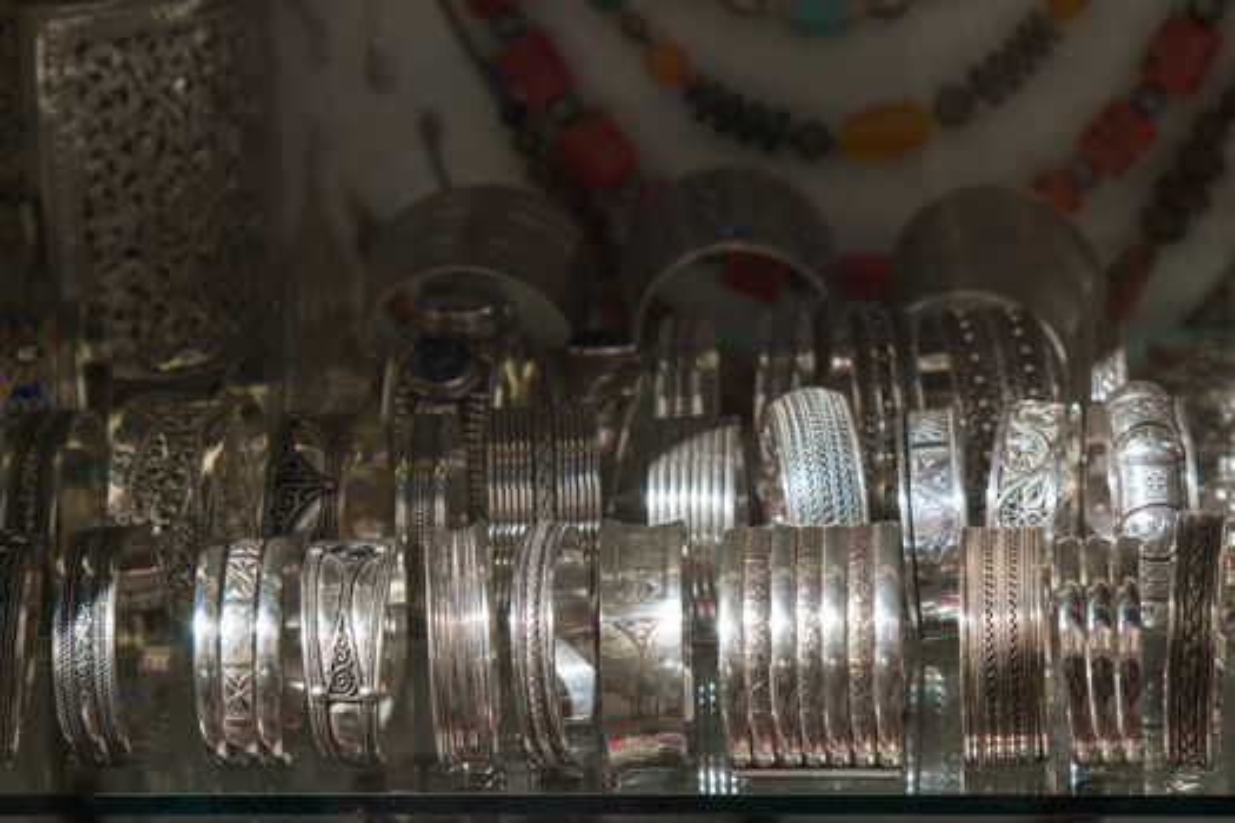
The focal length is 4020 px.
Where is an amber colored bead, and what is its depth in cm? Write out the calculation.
Location: (885, 130)
Opposite edges: (840, 142), (930, 121)
Apparent size = √((930 − 840)² + (142 − 121)²) = 92 px
Actual size ≈ 2.9 cm
Distance from the camera = focal length × actual size / apparent size = 4020 × 2.9 / 92 = 126.7 cm
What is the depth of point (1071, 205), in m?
1.28
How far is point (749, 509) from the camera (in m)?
1.13
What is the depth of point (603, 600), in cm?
102.2
